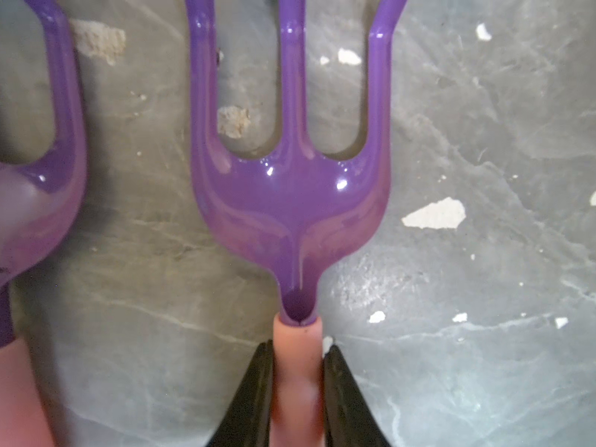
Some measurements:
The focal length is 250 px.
From the viewpoint of this photo, point (500, 27) is 0.095 m away.
In this image, the depth of point (384, 370) is roughly 0.108 m.
In camera coordinates, point (49, 403) has a depth of 0.093 m.
The distance between the lens and point (39, 361) is 0.090 m.
From the viewpoint of this photo, point (347, 32) is 0.088 m away.
Point (51, 55) is at a depth of 0.077 m.
From the viewpoint of this photo, point (468, 52) is 0.094 m away.
